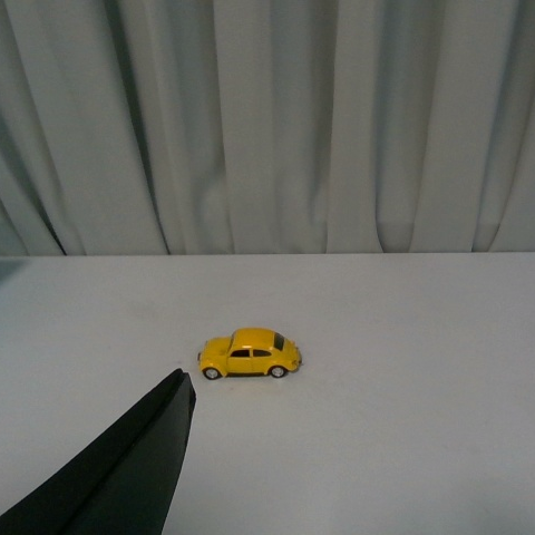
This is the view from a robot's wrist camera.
How far is the yellow toy car from my fingertips?
A) 7.2 inches
B) 26.5 inches
C) 3.7 inches
D) 13.8 inches
=> D) 13.8 inches
